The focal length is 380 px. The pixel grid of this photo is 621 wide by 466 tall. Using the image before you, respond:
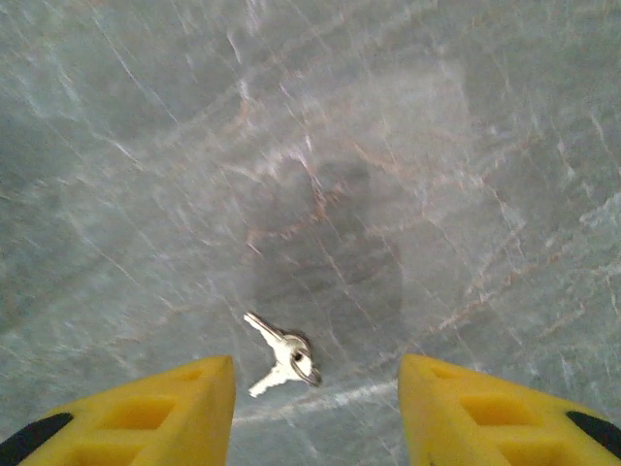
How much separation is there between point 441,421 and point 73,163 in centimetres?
15.9

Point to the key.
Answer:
(283, 353)

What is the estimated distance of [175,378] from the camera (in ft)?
0.26

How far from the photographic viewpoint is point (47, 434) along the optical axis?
60 millimetres

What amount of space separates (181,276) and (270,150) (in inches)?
2.45

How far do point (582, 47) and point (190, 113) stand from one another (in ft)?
0.49

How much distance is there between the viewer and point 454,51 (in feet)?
0.46

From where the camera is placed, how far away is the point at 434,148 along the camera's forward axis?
144mm

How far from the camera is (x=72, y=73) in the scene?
14.8 centimetres

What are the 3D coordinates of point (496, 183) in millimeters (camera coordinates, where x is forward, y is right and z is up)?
(145, 70, 18)

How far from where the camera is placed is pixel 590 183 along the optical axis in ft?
0.47

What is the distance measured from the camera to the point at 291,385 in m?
0.16

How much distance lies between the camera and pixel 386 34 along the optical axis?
0.462 ft

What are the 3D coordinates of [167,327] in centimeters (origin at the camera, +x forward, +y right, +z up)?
(15.7, -6.1, -4.1)
